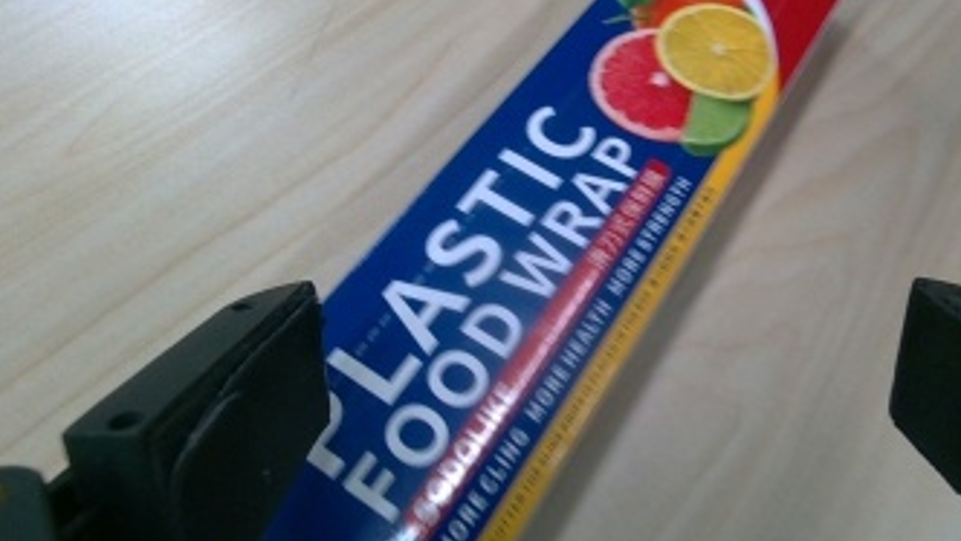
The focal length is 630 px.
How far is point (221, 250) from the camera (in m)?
0.167
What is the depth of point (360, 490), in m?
0.104
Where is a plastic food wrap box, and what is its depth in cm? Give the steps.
Pixel: (490, 313)
Endpoints: (427, 189), (648, 321)
Apparent span = √((648 - 427)² + (321 - 189)²) = 257 px
Real span ≈ 5.8 cm
Depth = focal length × real span / apparent span = 630 × 5.8 / 257 = 14.2 cm
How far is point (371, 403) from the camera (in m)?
0.113
